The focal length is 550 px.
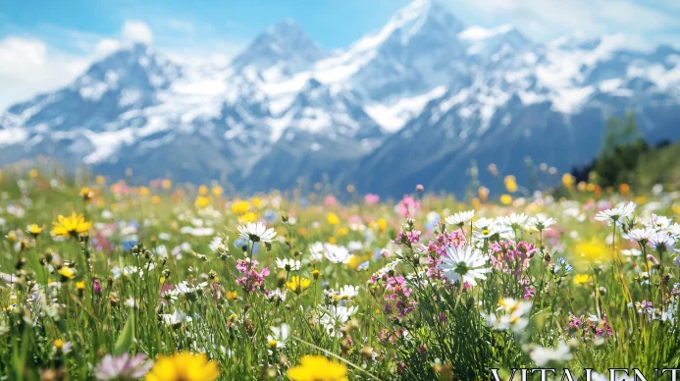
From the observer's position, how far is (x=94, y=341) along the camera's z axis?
203cm

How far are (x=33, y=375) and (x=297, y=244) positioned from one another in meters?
4.24

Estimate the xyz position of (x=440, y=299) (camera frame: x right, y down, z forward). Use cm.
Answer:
(42, 46, 230)

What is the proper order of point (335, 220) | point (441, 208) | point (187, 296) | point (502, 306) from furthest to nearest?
point (441, 208), point (335, 220), point (187, 296), point (502, 306)

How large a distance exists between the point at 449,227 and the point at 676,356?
4.61 feet

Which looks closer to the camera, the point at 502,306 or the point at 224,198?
the point at 502,306

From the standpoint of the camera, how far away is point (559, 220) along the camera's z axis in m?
7.50

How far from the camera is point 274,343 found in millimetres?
2165

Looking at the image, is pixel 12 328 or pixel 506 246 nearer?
pixel 12 328

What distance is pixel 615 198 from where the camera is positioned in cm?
1076

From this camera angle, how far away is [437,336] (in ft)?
7.46

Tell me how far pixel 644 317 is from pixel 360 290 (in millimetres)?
1897

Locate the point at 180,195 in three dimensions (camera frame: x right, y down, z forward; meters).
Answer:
(-3.83, 0.13, 13.28)

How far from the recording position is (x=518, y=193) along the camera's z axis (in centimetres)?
1291

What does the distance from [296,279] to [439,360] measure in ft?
2.52

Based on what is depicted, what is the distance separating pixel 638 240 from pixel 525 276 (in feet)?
1.66

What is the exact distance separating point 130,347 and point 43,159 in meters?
14.5

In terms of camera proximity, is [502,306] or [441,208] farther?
[441,208]

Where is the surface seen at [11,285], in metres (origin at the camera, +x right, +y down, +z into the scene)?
(-1.55, 0.45, 2.66)

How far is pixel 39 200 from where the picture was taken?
11230mm

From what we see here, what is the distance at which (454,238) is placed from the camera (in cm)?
253

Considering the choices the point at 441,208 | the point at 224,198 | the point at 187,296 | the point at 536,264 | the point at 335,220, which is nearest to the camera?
the point at 187,296

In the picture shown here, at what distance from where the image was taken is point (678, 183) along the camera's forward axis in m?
21.2
